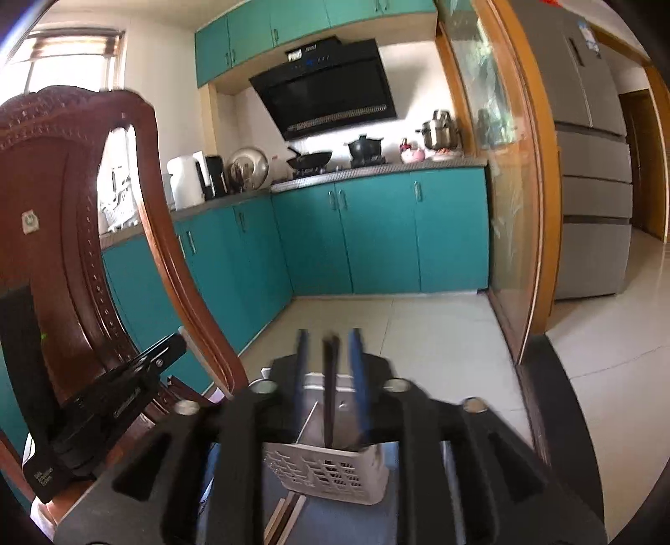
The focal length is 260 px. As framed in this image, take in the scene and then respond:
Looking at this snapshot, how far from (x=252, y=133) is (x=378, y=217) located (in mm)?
1294

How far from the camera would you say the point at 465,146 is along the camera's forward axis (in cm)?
140.4

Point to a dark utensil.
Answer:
(330, 389)

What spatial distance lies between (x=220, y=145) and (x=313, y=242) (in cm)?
102.8

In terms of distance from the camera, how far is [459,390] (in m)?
0.81

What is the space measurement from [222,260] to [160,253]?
2.936 ft

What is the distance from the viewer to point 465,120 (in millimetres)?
1312

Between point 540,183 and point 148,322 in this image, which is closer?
point 540,183

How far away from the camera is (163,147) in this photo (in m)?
1.21

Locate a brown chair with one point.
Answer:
[70,176]

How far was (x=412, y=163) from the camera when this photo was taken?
1203 millimetres

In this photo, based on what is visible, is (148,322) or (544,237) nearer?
(544,237)

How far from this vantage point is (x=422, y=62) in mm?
1310

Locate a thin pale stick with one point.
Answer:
[307, 421]

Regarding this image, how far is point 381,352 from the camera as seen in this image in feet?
3.68

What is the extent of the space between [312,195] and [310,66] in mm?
893

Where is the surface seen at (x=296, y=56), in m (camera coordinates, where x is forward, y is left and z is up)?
(1.285, 0.237, 1.457)

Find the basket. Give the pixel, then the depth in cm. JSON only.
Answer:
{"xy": [330, 470], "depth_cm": 18.9}

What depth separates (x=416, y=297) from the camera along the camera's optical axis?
1499 mm

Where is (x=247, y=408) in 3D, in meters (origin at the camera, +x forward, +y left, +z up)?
(0.069, 0.026, -0.042)

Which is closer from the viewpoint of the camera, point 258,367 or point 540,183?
point 540,183
